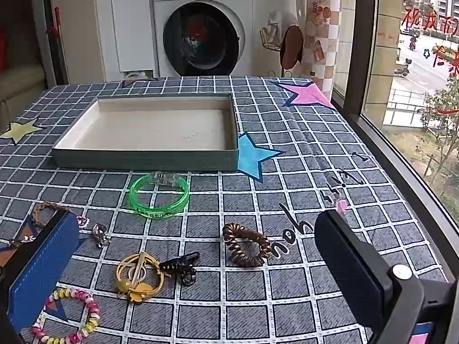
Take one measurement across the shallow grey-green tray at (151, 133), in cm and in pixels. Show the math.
Real size ~ 30.2 cm
Opposite edges: (64, 132), (237, 132)
Size in pixels = 237 - 64 = 173 px
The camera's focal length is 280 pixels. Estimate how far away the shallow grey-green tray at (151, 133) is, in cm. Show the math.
Distance = focal length * real size / size in pixels = 280 * 30.2 / 173 = 48.9 cm
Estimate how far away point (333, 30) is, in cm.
110.3
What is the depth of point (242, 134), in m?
0.48
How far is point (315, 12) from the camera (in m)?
1.10
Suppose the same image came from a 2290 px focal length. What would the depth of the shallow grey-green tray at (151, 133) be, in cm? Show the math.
Distance = focal length * real size / size in pixels = 2290 * 30.2 / 173 = 399.8 cm
